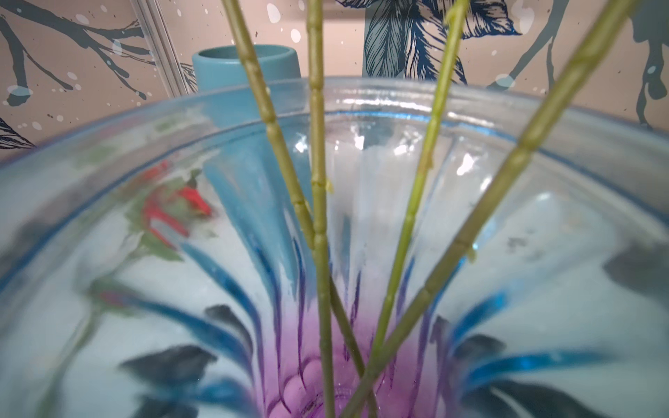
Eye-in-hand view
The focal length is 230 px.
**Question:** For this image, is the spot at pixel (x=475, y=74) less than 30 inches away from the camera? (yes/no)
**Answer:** yes

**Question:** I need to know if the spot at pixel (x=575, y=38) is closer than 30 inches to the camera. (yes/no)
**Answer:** yes

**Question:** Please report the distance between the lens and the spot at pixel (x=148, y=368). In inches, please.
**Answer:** 3.6 inches

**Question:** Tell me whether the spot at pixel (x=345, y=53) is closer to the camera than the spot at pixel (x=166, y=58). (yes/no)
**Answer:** yes

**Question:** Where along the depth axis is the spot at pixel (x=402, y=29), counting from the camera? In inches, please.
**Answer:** 16.5 inches

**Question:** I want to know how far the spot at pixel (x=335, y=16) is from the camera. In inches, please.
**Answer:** 17.8 inches

